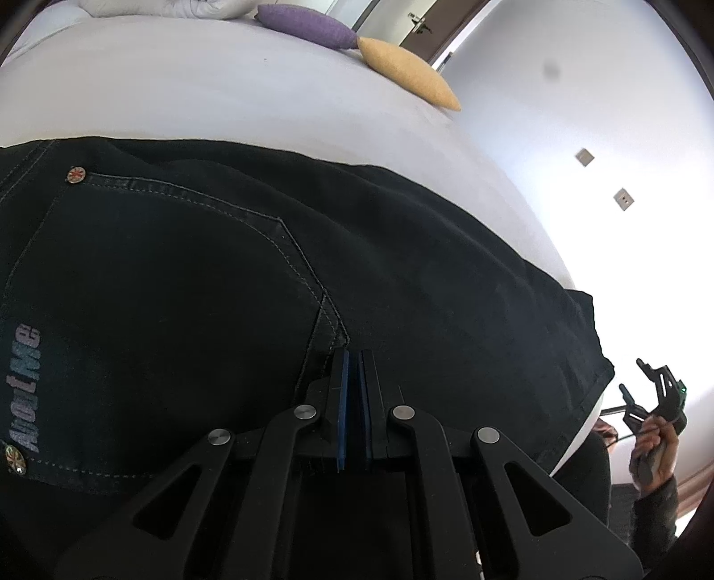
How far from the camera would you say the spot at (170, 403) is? 89 millimeters.
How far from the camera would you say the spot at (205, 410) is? 95 millimeters.
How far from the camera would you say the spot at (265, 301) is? 128 millimeters.
